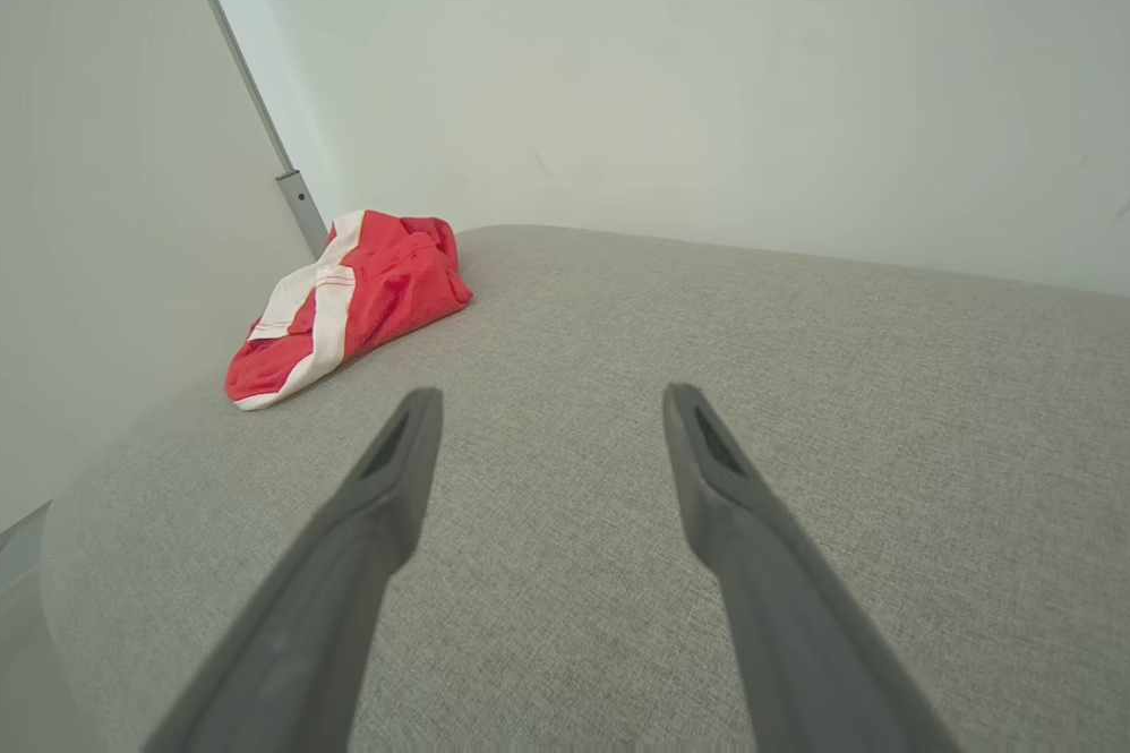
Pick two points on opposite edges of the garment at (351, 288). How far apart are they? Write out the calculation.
Physical size ≈ 19.3 cm
Endpoints: (245, 342), (454, 236)
Apparent size = √((454 - 245)² + (342 - 236)²) = 234 px
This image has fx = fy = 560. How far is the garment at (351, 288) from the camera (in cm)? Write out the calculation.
Distance from the camera = focal length × physical size / apparent size = 560 × 19.3 / 234 = 46.2 cm
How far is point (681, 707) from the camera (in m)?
0.171
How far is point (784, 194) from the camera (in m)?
0.544
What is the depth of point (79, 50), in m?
0.760
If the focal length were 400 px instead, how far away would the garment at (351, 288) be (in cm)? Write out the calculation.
Distance from the camera = focal length × physical size / apparent size = 400 × 19.3 / 234 = 33.0 cm
